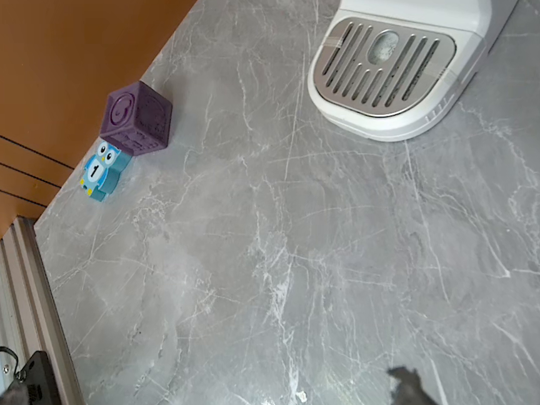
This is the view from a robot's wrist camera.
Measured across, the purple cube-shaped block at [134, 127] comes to 7.5 centimeters.
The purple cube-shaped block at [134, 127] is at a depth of 44.8 centimeters.
